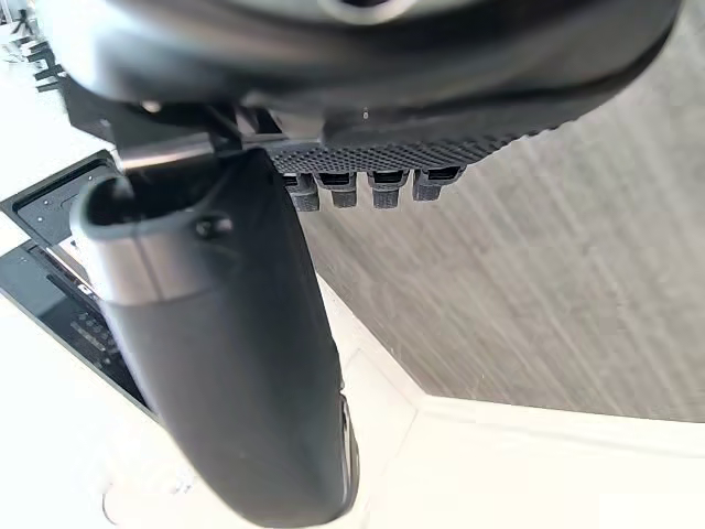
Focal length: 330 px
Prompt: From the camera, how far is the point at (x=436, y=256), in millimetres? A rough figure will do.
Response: Estimated at 961 mm.

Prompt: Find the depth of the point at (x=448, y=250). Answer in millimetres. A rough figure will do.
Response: Roughly 922 mm.

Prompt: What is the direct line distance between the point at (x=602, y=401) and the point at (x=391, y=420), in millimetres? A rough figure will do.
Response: It comes to 744 mm.

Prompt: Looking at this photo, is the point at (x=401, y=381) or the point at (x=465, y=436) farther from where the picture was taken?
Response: I'd go with the point at (x=401, y=381).

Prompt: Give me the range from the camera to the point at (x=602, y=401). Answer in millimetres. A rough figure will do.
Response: 976 mm or so.

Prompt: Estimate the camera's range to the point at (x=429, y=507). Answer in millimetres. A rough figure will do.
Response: Its depth is about 1114 mm.

